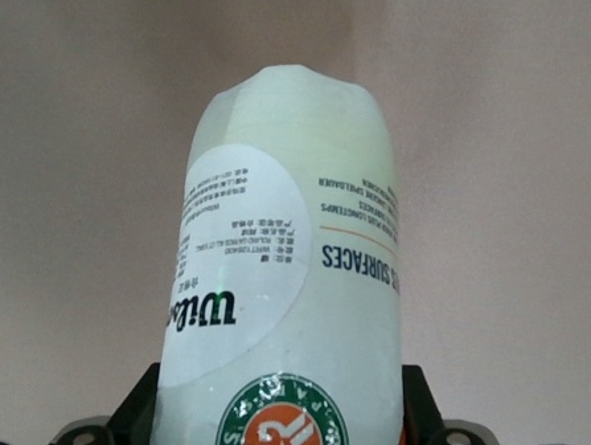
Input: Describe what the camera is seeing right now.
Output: A pale, translucent Wilson container is held upside down between two black gripper fingers at the bottom of the frame. It has a white round label with printed text and a green and orange circular logo lower down. The background is a plain, brownish-grey surface.
Input: How far do you reckon the surface at (76, 7) is from the surface at (407, 49)?
Output: The real-world distance between the surface at (76, 7) and the surface at (407, 49) is approximately 14.6 centimeters.
Input: Based on this photo, what's the distance between the surface at (514, 158) and the can at pixel (284, 351)?
Output: Straight-line distance, the surface at (514, 158) to the can at pixel (284, 351): 19.1 centimeters.
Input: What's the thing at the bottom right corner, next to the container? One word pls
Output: Gripper
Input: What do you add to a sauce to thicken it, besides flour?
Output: Cornstarch slurry
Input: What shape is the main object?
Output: It's a cylinder that narrows to a rounded end at the top.
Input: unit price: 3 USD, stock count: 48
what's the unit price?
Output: The unit price is 3 USD.
